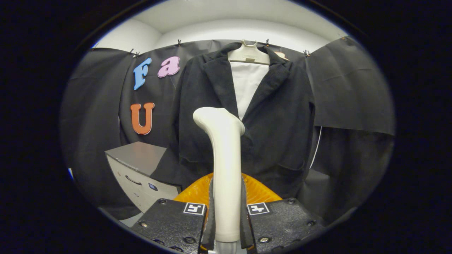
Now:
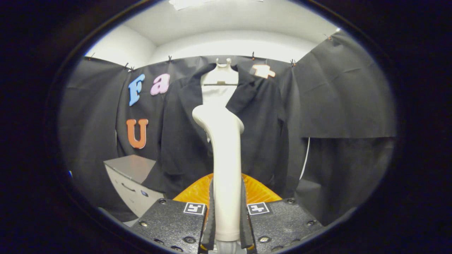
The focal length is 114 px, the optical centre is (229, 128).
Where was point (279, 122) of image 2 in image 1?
[310, 106]
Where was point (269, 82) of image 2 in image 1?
[297, 66]
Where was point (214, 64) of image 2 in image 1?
[238, 43]
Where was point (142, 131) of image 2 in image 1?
[148, 115]
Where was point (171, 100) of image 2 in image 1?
[193, 75]
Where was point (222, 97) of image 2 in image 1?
[255, 74]
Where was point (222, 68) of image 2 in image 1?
[249, 47]
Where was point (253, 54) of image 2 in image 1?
[267, 41]
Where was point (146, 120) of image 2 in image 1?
[152, 104]
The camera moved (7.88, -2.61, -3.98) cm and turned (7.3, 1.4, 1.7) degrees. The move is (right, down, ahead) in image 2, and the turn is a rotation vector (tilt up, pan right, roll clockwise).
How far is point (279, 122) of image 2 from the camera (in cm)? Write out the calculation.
Same point in image 1: (310, 106)
Lens distortion: too large to triangulate
Depth by eye ≈ 32.1 cm
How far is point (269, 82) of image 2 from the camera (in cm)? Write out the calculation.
Same point in image 1: (297, 66)
Lens distortion: too large to triangulate
Depth by eye ≈ 35.0 cm
